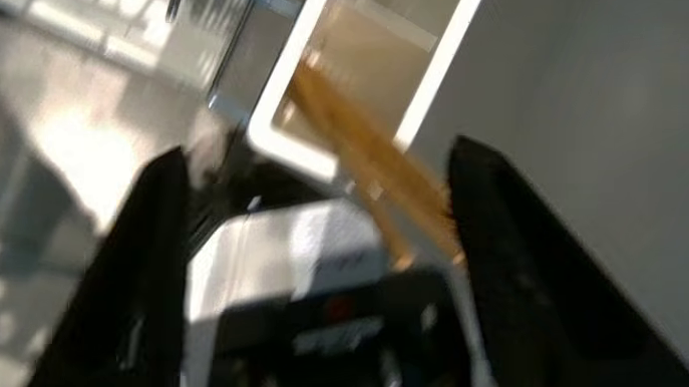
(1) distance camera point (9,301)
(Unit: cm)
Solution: about 80.4 centimetres
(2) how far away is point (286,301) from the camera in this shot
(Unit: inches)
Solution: about 24.8 inches
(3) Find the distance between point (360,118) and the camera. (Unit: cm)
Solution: about 34.3 centimetres
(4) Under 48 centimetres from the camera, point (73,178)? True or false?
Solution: false
